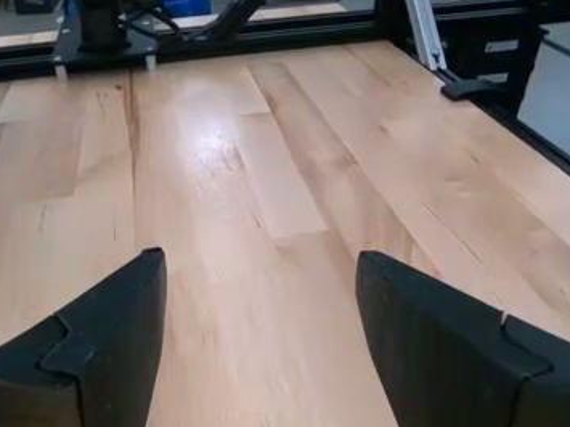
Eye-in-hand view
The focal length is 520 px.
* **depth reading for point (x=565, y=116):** 238.9 cm
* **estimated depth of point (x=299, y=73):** 59.6 cm
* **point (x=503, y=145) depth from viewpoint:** 46.7 cm
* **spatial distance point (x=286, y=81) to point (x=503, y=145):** 23.3 cm
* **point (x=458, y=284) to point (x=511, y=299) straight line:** 2.9 cm
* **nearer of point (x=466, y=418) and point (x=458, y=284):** Point (x=466, y=418)
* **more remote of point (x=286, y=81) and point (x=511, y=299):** Point (x=286, y=81)
